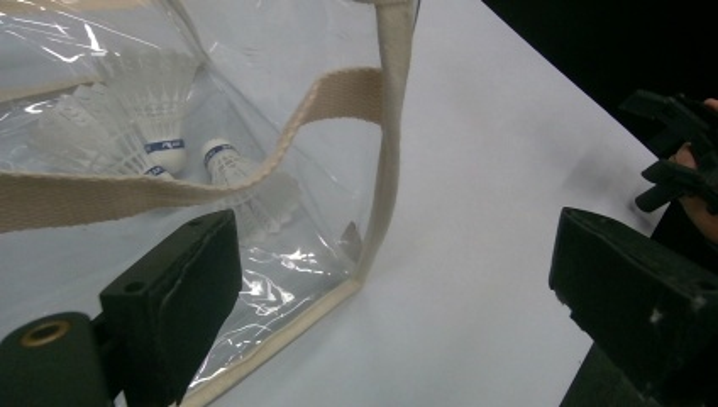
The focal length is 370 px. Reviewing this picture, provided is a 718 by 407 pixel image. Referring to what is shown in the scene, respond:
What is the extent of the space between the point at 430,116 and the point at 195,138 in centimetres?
24.8

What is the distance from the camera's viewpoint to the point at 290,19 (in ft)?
1.364

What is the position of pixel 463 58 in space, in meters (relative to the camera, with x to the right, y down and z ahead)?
(0.143, -0.200, 0.505)

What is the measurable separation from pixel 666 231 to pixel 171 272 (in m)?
0.581

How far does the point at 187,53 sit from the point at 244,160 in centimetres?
15.4

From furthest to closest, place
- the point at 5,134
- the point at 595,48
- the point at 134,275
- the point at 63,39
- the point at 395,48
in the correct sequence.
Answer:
the point at 595,48 > the point at 63,39 > the point at 5,134 > the point at 395,48 > the point at 134,275

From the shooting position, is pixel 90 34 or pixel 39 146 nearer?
pixel 39 146

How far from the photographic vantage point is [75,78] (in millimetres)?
283

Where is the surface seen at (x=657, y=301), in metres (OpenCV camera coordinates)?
(0.052, 0.017, 0.064)

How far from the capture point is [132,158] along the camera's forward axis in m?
0.248

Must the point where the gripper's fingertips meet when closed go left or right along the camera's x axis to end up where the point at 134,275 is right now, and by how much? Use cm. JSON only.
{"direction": "left", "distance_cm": 4.9}

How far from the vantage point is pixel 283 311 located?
0.810 feet

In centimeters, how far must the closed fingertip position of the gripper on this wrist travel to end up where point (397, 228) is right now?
20.6

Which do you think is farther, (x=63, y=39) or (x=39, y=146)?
(x=63, y=39)

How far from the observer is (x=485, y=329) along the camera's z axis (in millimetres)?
295

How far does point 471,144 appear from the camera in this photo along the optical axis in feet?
1.354

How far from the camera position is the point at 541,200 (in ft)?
1.327

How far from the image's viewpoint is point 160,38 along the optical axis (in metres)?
0.335

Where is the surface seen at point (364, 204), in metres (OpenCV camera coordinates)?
(0.005, 0.001, 0.319)

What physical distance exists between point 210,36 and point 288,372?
0.316 metres

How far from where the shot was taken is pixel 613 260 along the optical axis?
73 millimetres

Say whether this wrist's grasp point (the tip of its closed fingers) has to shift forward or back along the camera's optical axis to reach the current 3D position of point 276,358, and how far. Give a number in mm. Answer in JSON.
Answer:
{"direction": "forward", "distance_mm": 118}

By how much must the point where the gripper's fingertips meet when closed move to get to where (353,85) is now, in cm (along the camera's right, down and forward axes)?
(-1.2, -4.9, 1.5)

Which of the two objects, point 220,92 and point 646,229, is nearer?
point 220,92

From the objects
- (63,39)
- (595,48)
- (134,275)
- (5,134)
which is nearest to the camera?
(134,275)

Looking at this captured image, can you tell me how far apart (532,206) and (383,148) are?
30.7 cm
